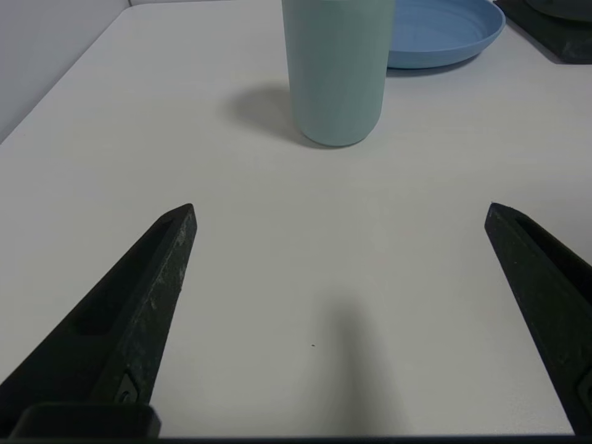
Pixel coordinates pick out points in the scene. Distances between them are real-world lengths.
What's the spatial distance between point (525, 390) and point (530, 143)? 192 millimeters
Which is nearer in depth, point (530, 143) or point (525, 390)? point (525, 390)
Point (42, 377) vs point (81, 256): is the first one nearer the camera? yes
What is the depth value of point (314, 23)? 229 millimeters
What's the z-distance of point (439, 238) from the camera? 227 millimeters
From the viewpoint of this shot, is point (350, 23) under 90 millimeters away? no
